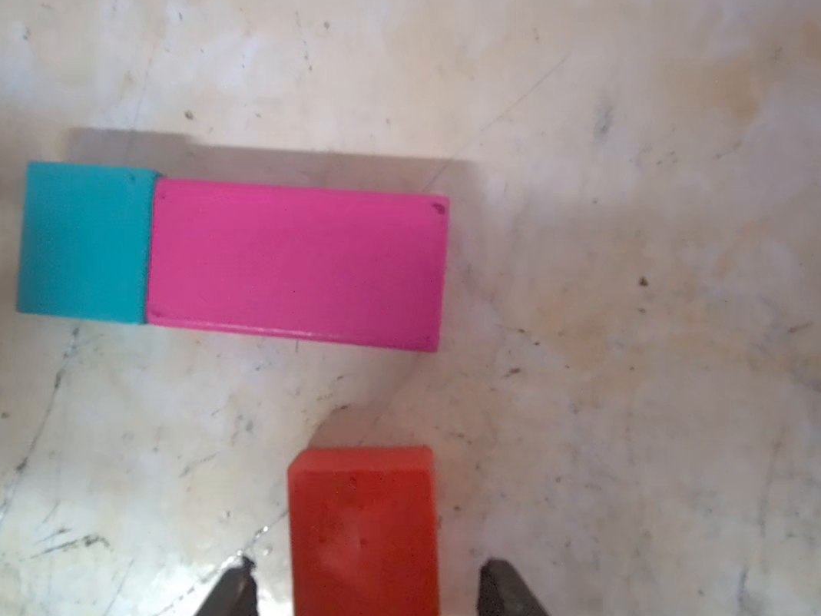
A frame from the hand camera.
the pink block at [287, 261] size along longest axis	0.060 m
